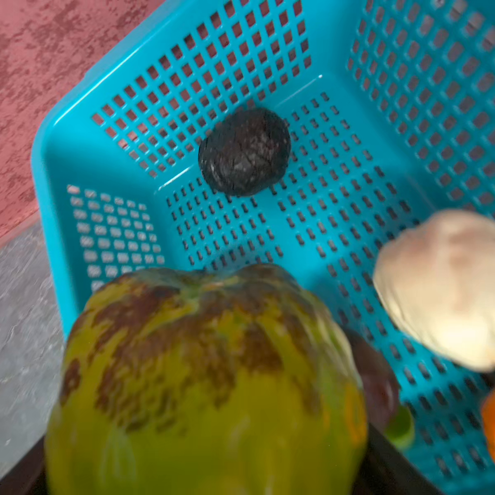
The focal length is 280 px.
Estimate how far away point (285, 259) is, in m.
0.22
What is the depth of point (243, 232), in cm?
24.0
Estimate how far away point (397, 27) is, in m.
0.16
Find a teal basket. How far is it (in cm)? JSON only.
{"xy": [440, 104], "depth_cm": 15.9}
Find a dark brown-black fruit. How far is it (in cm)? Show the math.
Position in the image: (245, 152)
Opposite edges: (202, 174), (288, 131)
Apparent size = √((288 − 202)² + (174 − 131)²) = 96 px
True size ≈ 6.9 cm
Distance from the camera = focal length × true size / apparent size = 280 × 6.9 / 96 = 20.1 cm
